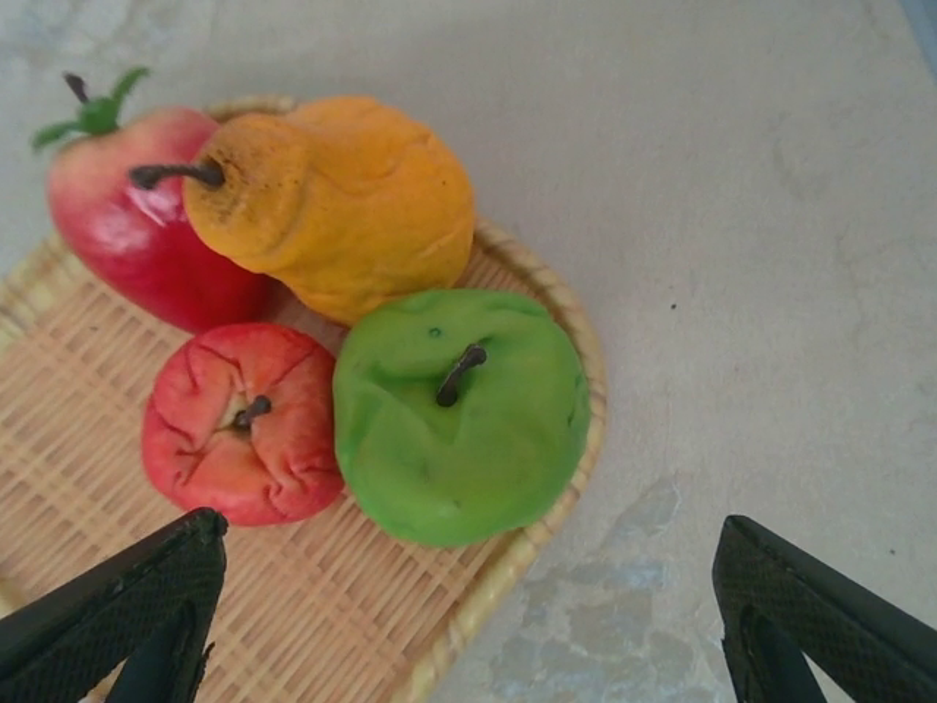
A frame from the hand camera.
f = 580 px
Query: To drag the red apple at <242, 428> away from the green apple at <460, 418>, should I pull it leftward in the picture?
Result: Yes.
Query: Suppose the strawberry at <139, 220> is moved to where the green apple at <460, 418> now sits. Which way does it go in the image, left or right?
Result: Right.
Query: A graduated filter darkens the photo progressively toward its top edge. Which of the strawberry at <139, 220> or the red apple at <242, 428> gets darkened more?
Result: The strawberry.
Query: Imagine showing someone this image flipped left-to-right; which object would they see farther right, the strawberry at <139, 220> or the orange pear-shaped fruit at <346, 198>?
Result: The strawberry.
